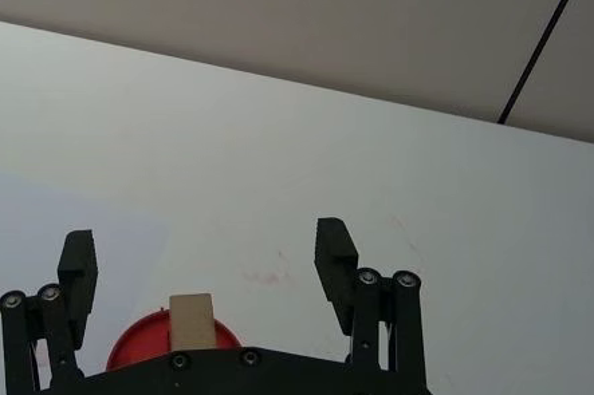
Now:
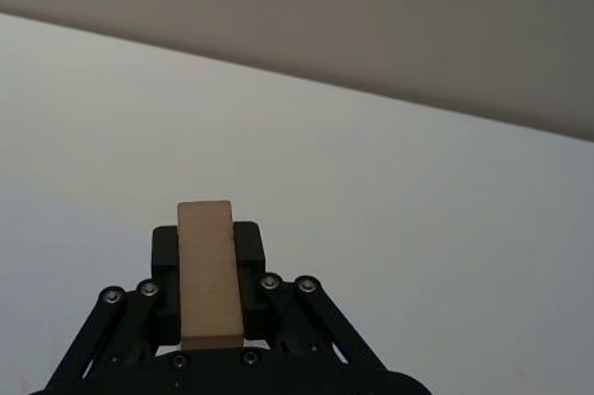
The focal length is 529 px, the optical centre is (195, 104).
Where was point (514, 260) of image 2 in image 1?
[303, 176]
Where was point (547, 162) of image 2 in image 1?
[340, 108]
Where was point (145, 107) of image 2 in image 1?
[25, 75]
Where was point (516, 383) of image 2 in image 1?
[289, 255]
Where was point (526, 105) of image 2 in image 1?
[328, 66]
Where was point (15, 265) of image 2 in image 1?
out of view
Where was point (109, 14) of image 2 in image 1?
out of view
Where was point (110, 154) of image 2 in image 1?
out of view
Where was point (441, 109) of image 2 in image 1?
[269, 72]
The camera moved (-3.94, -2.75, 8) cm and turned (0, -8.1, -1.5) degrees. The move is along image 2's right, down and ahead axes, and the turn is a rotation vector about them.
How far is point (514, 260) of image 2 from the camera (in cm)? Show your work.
In image 1: (303, 176)
Lens distortion: small
Without the rotation = (303, 176) rotated by (0, 8.1, 1.5) degrees = (382, 183)
Shift in x = 382 - 514 = -132 px
Pixels from centre = 382 - 195 = 187 px
Depth = (focal length * move right - pixels from centre * move ahead) / shift = (529 * (-3.94) - 187 * 8) / (-132) = (-2084.26 - 1496) / (-132) = -3580.26 / (-132) = 27.1 cm
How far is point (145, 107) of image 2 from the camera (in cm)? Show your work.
In image 1: (25, 75)
Lens distortion: small
Without the rotation = (25, 75) rotated by (0, 8.1, 1.5) degrees = (105, 73)
Shift in x = 105 - 145 = -40 px
Pixels from centre = 105 - 195 = -90 px
Depth = (focal length * move right - pixels from centre * move ahead) / shift = (529 * (-3.94) - (-90) * 8) / (-40) = (-2084.26 - (-720)) / (-40) = -1364.26 / (-40) = 34.1 cm
